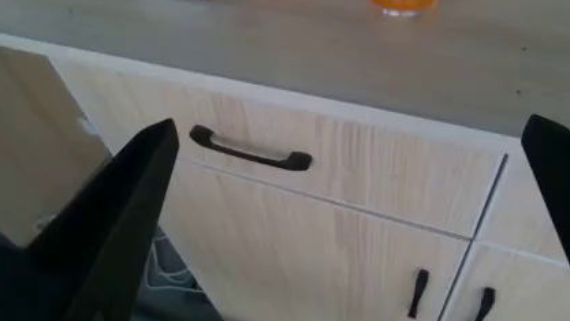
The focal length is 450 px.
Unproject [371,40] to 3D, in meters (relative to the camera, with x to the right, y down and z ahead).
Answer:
(0.079, -0.111, 0.410)

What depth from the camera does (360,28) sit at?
0.422m

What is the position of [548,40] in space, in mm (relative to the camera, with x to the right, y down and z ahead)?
(235, -107, 382)

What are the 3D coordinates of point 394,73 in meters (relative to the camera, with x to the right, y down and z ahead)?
(0.095, -0.076, 0.384)

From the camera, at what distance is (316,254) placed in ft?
2.034

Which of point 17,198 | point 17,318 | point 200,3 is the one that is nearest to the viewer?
point 17,318

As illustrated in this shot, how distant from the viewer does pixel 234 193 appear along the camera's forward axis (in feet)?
1.831

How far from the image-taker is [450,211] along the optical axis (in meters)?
0.412

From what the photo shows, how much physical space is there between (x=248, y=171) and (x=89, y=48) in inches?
7.93

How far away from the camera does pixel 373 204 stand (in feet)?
1.478

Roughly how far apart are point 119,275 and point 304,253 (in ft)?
1.831

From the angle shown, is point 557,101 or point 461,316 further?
point 461,316

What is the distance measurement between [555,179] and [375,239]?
41.6cm

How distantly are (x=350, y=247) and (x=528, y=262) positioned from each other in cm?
20.3

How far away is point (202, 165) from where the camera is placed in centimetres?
53.3

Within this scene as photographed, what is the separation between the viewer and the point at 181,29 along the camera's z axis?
1.502ft

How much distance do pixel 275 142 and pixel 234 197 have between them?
0.542 feet

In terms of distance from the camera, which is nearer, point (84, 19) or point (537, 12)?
point (537, 12)

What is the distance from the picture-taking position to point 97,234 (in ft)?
0.274

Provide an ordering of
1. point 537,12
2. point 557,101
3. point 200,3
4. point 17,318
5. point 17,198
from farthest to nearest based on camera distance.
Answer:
1. point 17,198
2. point 200,3
3. point 537,12
4. point 557,101
5. point 17,318

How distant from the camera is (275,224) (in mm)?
589

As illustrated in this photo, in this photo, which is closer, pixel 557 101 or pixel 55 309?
pixel 55 309

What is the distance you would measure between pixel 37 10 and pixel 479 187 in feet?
1.653
